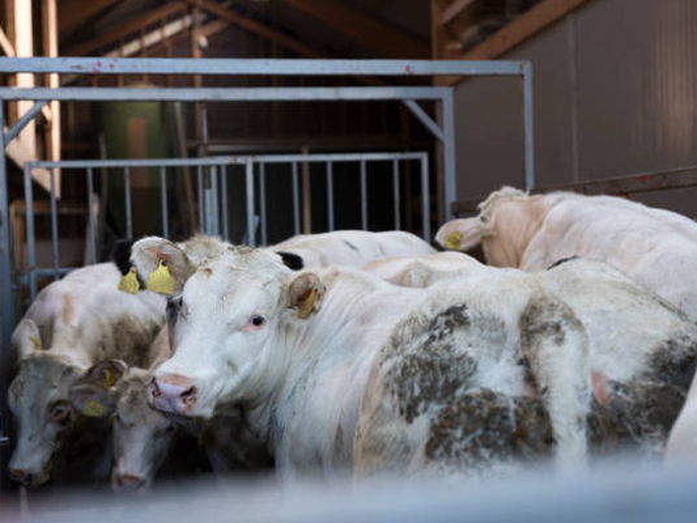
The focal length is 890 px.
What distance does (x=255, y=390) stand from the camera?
3149 mm

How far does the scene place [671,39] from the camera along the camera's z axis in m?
6.81

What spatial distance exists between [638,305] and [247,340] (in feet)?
4.39

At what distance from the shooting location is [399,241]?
5.93m

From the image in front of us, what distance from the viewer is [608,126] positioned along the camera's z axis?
25.5 ft

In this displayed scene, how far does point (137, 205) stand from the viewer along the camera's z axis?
46.0ft

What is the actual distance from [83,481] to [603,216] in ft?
10.7

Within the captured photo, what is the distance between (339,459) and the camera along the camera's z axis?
2.59 m

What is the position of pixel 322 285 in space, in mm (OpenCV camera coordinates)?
(-91, 85, 3102)

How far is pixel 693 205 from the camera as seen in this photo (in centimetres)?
642

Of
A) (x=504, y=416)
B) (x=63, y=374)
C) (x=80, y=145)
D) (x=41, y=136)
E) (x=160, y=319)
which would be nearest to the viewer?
(x=504, y=416)

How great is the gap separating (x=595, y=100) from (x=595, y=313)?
6.24 meters

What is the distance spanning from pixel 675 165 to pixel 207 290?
16.0ft

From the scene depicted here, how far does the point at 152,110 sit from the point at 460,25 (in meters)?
7.04

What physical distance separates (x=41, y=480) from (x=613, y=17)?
5.83 metres

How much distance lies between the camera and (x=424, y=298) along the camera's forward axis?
2.27m

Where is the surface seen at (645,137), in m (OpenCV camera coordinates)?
(2.42, -1.01, 7.22)

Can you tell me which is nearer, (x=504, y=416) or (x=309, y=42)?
(x=504, y=416)

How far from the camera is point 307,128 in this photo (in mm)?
18907

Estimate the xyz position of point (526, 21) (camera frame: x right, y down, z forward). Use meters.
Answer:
(1.82, -2.46, 9.11)

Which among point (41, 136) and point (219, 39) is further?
point (219, 39)

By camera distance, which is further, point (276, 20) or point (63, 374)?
point (276, 20)

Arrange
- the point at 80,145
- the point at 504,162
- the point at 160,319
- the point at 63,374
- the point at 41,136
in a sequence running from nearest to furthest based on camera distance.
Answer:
1. the point at 63,374
2. the point at 160,319
3. the point at 504,162
4. the point at 41,136
5. the point at 80,145
